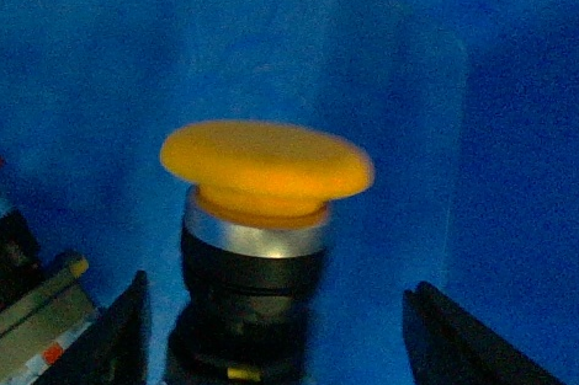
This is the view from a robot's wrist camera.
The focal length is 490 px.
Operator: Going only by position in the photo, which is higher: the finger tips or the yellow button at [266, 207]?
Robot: the yellow button at [266, 207]
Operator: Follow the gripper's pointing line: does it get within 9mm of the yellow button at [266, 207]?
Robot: no
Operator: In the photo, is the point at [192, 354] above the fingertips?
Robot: no
